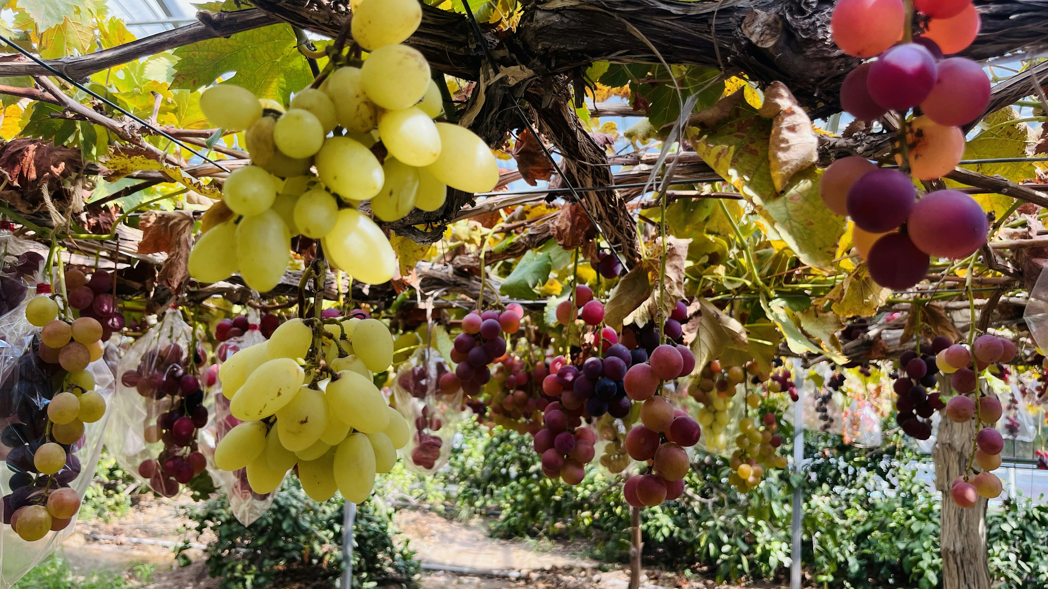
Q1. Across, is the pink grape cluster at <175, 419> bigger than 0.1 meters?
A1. Nope.

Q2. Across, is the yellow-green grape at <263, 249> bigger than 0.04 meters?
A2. Nope.

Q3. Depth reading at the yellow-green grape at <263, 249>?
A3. I'd estimate 0.269 meters.

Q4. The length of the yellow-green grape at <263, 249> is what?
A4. About 0.029 meters, I think.

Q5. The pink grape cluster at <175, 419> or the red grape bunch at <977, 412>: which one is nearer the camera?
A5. The red grape bunch is closer.

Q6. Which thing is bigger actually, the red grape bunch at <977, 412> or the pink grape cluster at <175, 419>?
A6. I think the pink grape cluster.

